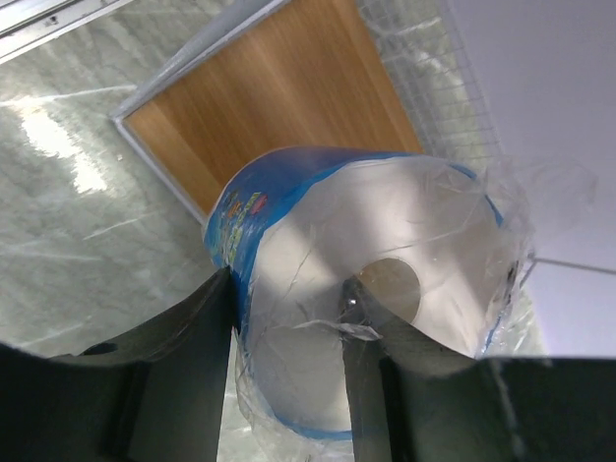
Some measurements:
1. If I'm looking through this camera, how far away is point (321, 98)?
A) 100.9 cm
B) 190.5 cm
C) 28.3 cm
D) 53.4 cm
C
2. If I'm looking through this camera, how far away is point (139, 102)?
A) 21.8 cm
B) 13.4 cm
A
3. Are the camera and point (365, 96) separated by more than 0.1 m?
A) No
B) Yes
B
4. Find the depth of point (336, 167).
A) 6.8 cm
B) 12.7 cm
B
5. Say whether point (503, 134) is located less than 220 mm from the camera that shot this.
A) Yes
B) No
B
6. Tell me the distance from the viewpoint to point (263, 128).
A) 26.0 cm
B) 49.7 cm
A
